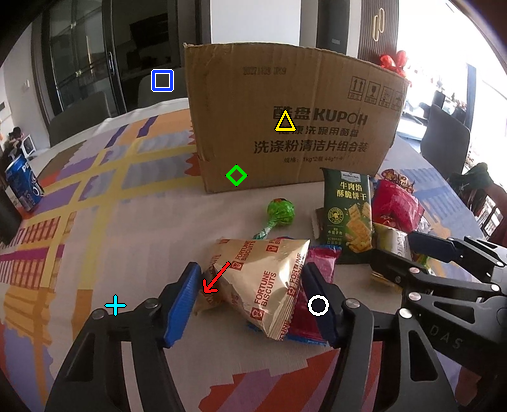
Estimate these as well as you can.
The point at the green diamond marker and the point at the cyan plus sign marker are 6.6 inches apart.
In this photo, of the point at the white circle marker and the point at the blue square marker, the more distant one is the point at the blue square marker.
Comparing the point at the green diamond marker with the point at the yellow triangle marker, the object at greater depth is the point at the green diamond marker.
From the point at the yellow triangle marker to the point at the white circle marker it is 5.6 inches.
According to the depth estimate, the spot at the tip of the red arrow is 4.5 inches from the camera.
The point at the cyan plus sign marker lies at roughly 4.7 inches from the camera.
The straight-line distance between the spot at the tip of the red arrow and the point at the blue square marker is 26.9 inches.
